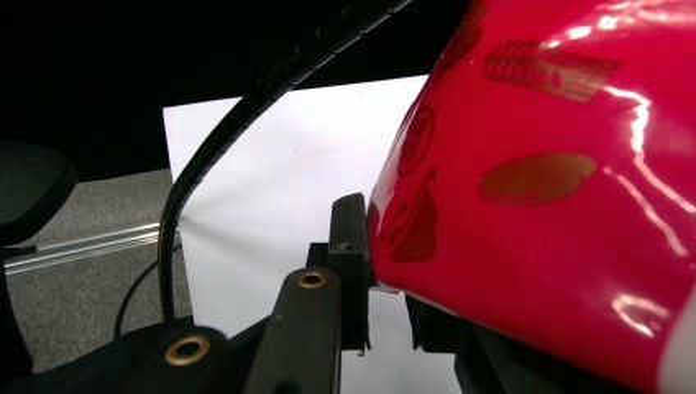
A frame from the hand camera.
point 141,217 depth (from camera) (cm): 119.2
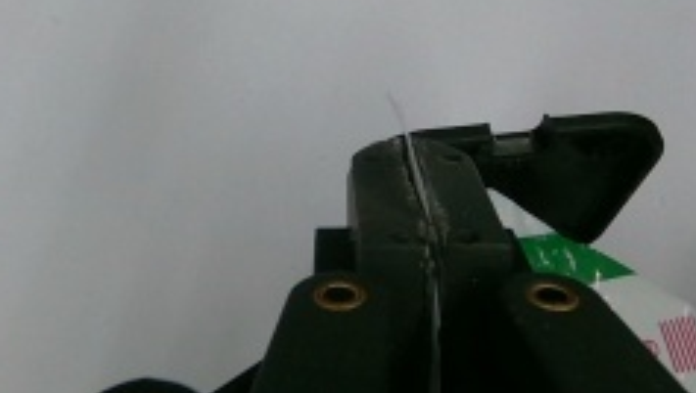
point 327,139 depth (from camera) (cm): 30.5
